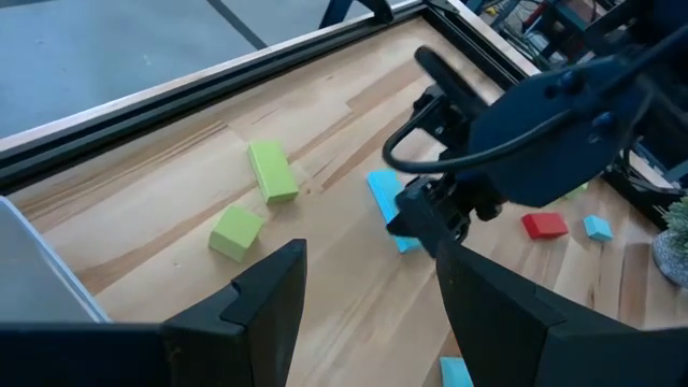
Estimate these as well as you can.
Within the frame, could more equal-width items be lined up side by side to the left of the small yellow-green cube at pixel (238, 227) than to its right?
No

To set a block down between the light blue bar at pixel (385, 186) and the red block at pixel (545, 226) in the image, which side of the light blue bar should it go on, left or right?
Right

Would sliding the red block at pixel (545, 226) a little leftward in the image bring it nearer to the light blue bar?
Yes

If a second camera were placed far out along the first camera's view direction, facing back at it, which object would it see as more distant, the red block at pixel (545, 226) or the small yellow-green cube at pixel (238, 227)?
The small yellow-green cube

Is the small light blue cube at pixel (598, 230) the wrong answer to 'which is more to the left in this image, the small light blue cube at pixel (598, 230) or the small yellow-green cube at pixel (238, 227)?'
Yes

